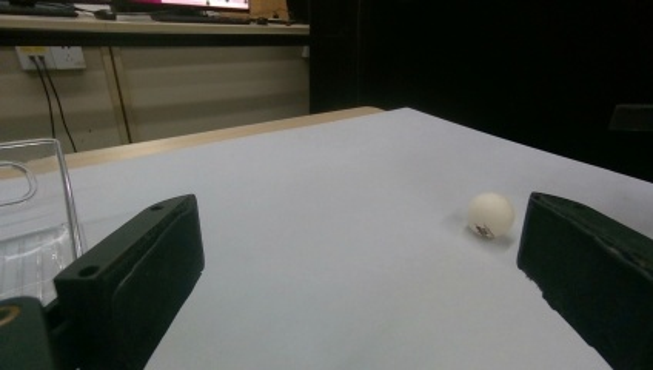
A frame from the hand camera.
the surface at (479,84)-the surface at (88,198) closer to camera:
The surface at (88,198).
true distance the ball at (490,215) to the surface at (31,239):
36.9 centimeters.
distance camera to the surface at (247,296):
22.5 centimeters.
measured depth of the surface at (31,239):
25.7 centimeters.
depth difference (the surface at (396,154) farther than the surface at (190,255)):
37.7 centimeters.
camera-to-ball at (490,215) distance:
28.2 centimeters.
